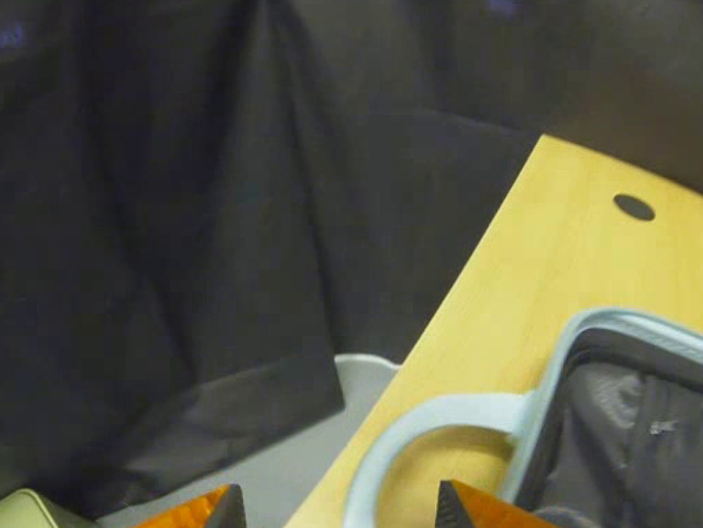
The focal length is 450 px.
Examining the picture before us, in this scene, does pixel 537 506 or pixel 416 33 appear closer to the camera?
pixel 537 506

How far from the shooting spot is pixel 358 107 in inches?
24.60

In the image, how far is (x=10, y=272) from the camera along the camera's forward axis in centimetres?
37.6

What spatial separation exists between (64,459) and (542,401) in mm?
684

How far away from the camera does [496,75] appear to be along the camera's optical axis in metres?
0.517

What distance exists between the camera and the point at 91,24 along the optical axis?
13.04 inches

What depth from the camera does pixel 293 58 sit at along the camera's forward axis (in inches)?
22.10

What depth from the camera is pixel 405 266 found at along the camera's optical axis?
0.817 m

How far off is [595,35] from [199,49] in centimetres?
47.0

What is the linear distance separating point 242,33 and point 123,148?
8.87 inches

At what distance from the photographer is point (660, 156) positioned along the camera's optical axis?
472mm

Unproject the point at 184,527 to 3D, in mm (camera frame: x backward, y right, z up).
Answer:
(-91, -45, -78)

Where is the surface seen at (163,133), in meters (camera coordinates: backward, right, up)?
(-0.475, -0.221, 0.182)

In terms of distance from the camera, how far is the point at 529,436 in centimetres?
16.6

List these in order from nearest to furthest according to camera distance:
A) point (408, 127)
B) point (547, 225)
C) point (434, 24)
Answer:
point (547, 225) → point (434, 24) → point (408, 127)

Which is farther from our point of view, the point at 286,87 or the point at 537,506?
the point at 286,87

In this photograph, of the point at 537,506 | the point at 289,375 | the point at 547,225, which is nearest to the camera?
the point at 537,506

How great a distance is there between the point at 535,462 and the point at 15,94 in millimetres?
518

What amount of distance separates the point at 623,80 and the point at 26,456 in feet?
3.255

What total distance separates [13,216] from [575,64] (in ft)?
2.193

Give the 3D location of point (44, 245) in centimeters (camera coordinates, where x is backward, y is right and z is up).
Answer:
(-40.2, -33.4, 3.4)

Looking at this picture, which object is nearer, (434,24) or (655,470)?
(655,470)

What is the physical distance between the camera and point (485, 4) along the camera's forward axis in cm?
44.9
